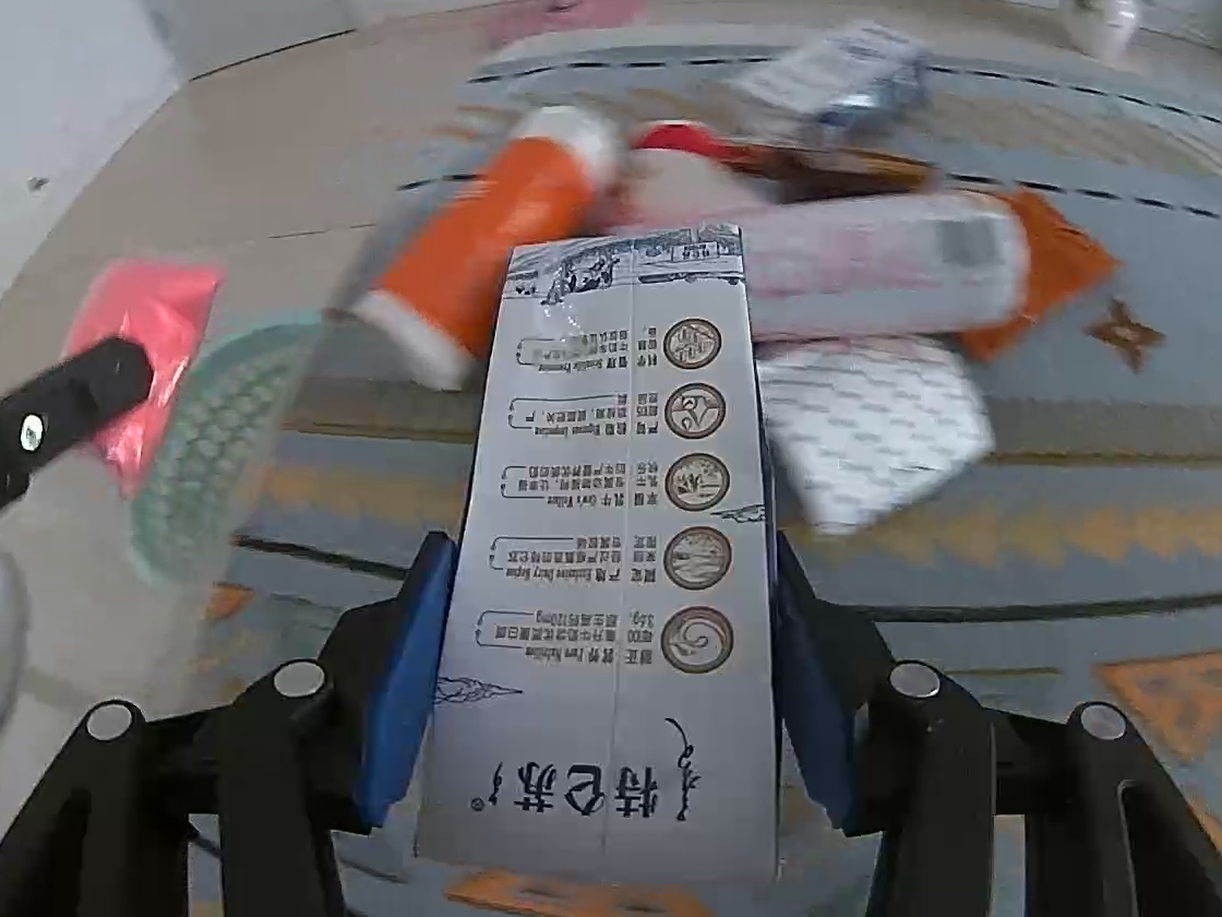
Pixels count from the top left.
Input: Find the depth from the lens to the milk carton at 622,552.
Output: From the viewpoint of this photo, the milk carton at 622,552 is 10.9 centimetres away.
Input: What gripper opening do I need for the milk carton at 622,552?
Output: The true width of the milk carton at 622,552 is 5.4 centimetres.
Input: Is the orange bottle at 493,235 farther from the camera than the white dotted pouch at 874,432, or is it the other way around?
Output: Checking the orange bottle at 493,235 against the white dotted pouch at 874,432, the farther from the camera turns out to be the orange bottle.
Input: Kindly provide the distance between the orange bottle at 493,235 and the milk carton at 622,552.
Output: Going straight from the orange bottle at 493,235 to the milk carton at 622,552 covers 17.2 centimetres.
